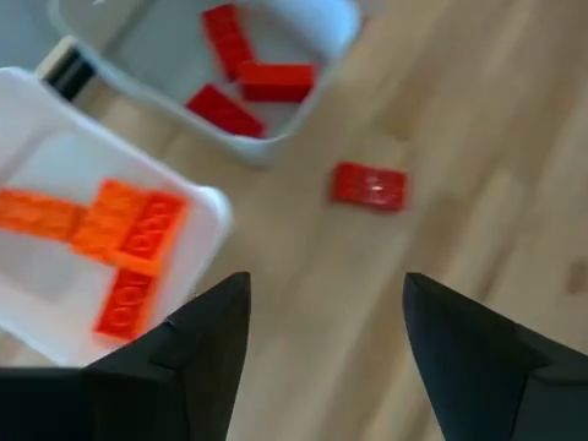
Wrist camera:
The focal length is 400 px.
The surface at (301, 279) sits 33.3 cm from the camera.
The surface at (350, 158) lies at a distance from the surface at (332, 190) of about 4.0 cm.
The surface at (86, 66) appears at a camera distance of 33.9 cm.
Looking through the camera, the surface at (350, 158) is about 35.8 cm away.
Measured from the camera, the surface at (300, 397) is 31.5 cm away.
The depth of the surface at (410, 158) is 36.4 cm.
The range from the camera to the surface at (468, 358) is 7.5 cm.
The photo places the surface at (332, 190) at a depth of 33.9 cm.
